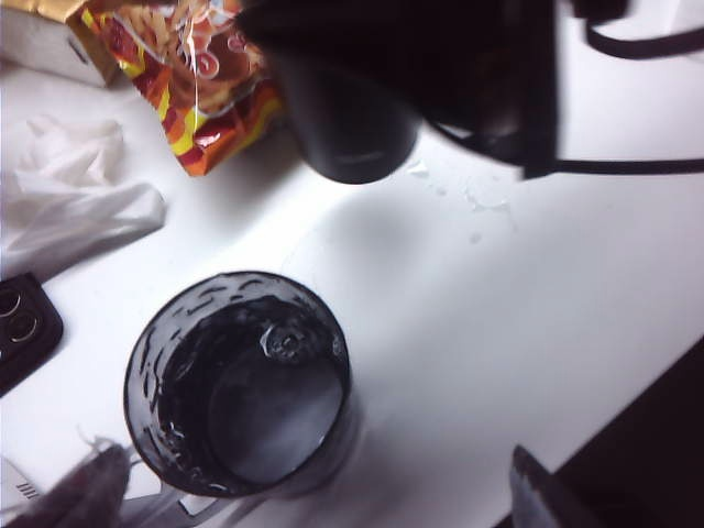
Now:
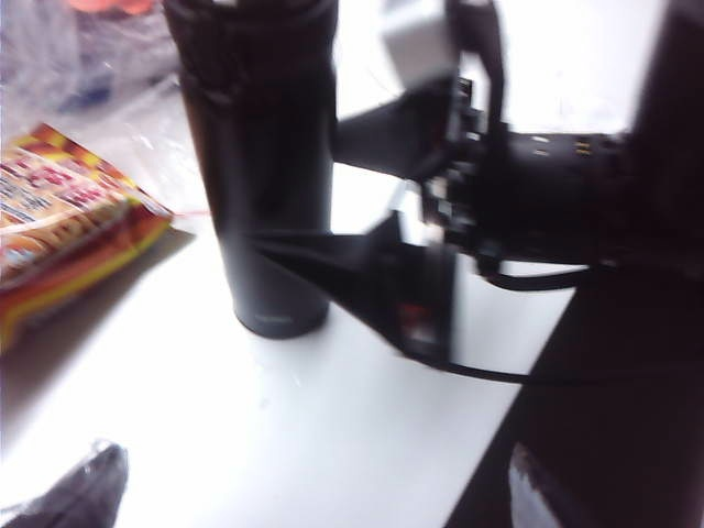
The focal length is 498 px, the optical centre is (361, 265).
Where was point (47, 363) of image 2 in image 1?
[287, 162]
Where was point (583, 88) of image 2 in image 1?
out of view
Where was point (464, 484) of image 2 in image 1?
[676, 360]
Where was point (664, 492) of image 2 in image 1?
out of view
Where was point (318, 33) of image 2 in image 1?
out of view
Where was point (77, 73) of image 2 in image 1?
out of view
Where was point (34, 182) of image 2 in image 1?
out of view
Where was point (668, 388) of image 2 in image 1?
out of view
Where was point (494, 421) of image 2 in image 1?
out of view
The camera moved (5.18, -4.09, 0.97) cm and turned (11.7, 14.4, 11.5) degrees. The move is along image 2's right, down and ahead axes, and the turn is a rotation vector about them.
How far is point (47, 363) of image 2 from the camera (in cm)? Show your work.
Match in image 1: (287, 162)
Lens distortion: small
Corrected for the turn = (287, 162) rotated by (-11.7, -14.4, -11.5) degrees = (144, 292)
Disparity in x = 144 - 47 = 97 px
Pixels from centre = 144 - 361 = -217 px
Depth = (focal length * move right - pixels from centre * move ahead) / disparity = (498 * 5.18 - (-217) * 0.97) / 97 = (2579.64 - (-210.49)) / 97 = 2790.13 / 97 = 28.8 cm
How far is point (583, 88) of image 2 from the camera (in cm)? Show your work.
Match in image 1: out of view, so can't triangulate
Estimated depth ~ 51.3 cm
